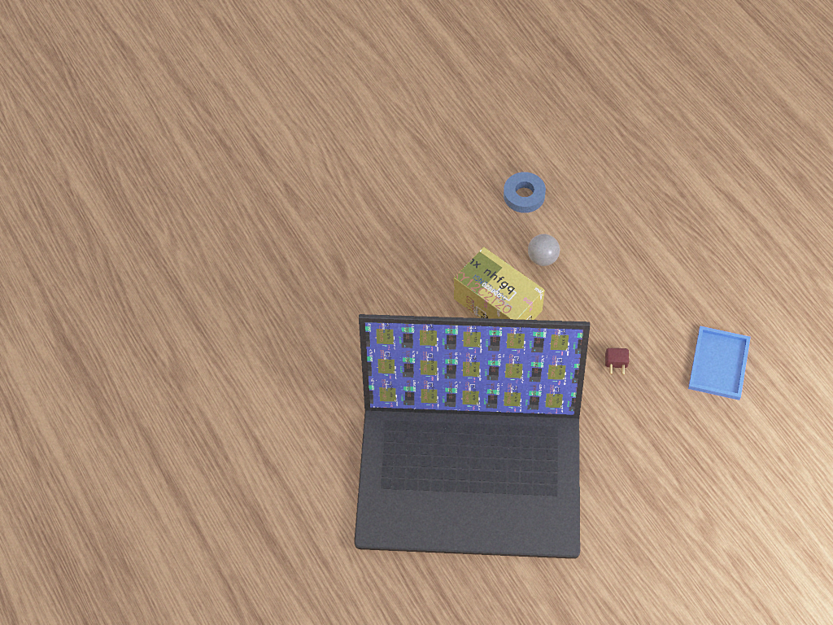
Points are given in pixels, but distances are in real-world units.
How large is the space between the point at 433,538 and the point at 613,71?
0.93 meters

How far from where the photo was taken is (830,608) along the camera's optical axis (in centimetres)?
176.6

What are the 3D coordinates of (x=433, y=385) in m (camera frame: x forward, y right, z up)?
(1.872, 0.026, -0.109)

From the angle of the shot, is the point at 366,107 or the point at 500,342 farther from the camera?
the point at 366,107

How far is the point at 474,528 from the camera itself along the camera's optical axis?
1.83m

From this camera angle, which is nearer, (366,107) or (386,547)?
(386,547)

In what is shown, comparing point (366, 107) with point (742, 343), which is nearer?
point (742, 343)

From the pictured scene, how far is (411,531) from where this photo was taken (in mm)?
1828

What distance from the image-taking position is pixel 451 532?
71.86 inches

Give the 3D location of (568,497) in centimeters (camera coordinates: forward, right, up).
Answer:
(184.5, 22.5, -27.4)

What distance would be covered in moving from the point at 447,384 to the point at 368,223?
370mm

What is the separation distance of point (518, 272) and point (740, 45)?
0.67 metres

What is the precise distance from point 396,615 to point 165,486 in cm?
40.5

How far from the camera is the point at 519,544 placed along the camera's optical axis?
71.40 inches

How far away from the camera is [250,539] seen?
6.046 ft

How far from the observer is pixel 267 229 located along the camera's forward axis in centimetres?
210.2

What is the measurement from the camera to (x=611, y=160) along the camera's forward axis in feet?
7.04
